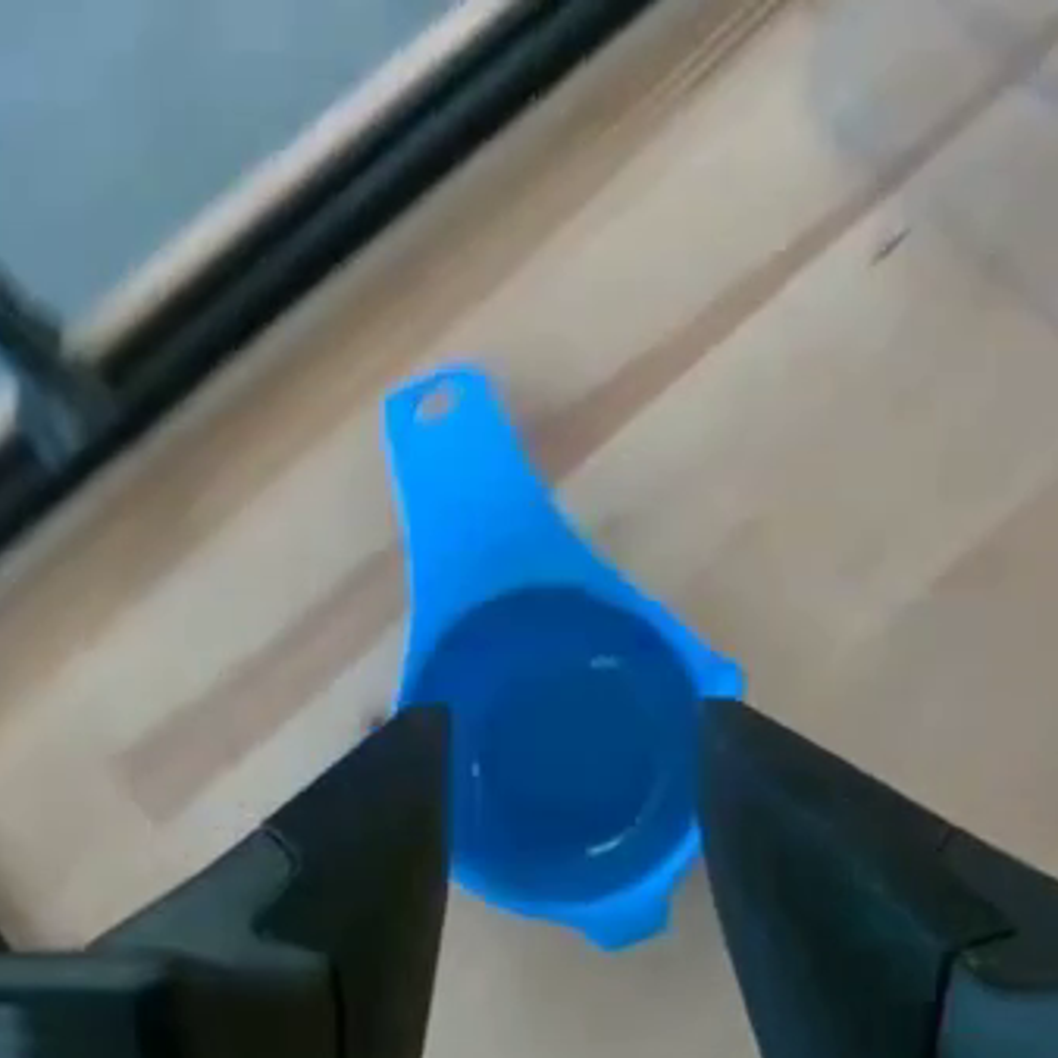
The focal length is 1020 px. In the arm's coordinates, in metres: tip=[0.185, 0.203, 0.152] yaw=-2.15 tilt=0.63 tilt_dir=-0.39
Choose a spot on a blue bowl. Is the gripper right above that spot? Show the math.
Blue bowl: pixel (555, 752)
Where the gripper would land: (616, 804)
Gap right in the image ≈ -0.014 m
Gap up in the image ≈ 0.012 m
Image right, in the arm's axes = (cos(yaw), sin(yaw)) = (cos(-2.15), sin(-2.15)) = (-0.547, -0.837)
Image up, in the arm's axes = (-sin(yaw), cos(yaw)) = (0.837, -0.547)
Move = gap right × image right + gap up × image up = -0.014 × (-0.547, -0.837) + 0.012 × (0.837, -0.547) = (0.018, 0.005) m
New position = tip + move = (0.185, 0.203) + (0.018, 0.005) = (0.203, 0.208) m
Distance to move = √(0.018² + 0.005²) = 0.019 m
Lined up (within 0.02 m)? 0.019 < 0.02, so yes
